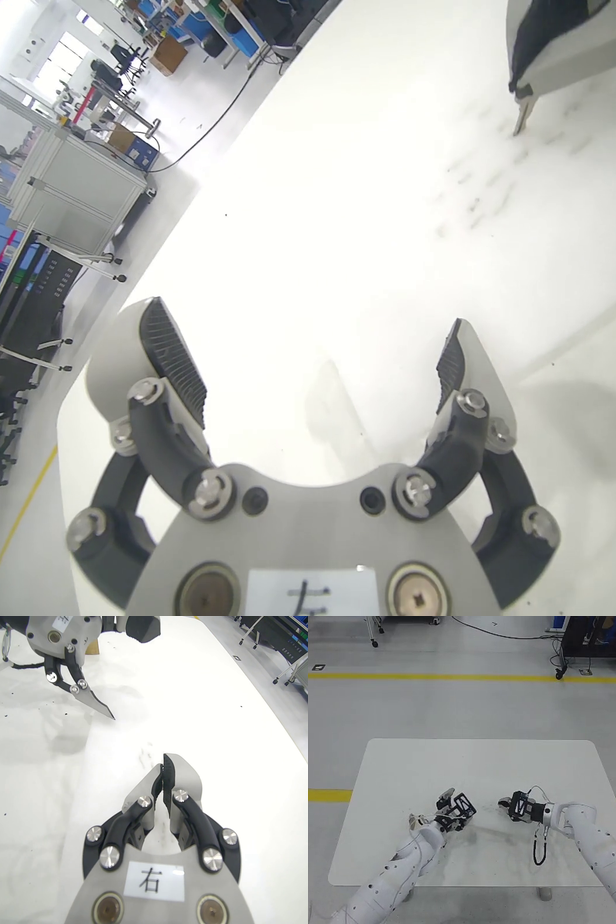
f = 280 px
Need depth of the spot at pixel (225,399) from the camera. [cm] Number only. 23.3
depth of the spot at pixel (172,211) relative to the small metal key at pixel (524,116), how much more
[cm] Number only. 222.4
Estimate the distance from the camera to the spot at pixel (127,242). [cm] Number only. 281.4
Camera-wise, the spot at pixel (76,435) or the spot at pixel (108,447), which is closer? spot at pixel (108,447)
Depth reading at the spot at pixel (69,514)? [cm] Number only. 32.3
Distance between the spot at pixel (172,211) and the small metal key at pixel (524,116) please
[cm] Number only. 265.6
